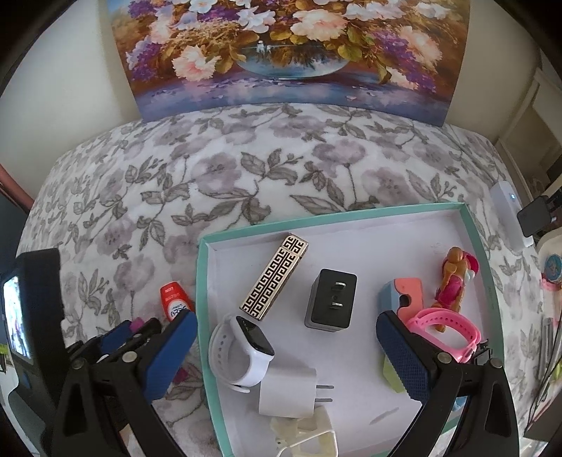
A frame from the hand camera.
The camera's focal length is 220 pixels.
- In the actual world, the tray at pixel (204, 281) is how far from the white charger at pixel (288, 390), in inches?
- roughly 4.5 in
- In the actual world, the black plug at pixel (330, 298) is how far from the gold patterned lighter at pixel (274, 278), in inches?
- roughly 2.3 in
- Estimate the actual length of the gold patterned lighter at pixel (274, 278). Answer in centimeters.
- roughly 8.1 cm
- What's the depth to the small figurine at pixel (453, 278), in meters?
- roughly 0.151 m
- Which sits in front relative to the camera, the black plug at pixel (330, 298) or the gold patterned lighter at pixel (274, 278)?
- the black plug
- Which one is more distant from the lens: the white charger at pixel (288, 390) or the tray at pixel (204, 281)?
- the tray
